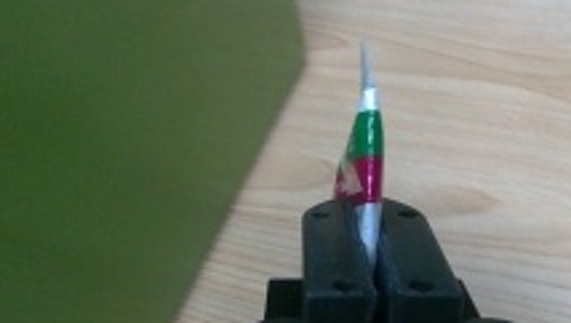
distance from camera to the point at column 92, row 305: 12.9 centimeters
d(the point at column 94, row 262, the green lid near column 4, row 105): 4.3 centimeters
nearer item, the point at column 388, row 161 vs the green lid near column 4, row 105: The green lid near column 4, row 105
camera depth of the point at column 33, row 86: 10.5 centimeters
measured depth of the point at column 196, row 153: 16.2 centimeters
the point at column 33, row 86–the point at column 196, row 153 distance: 6.1 centimeters
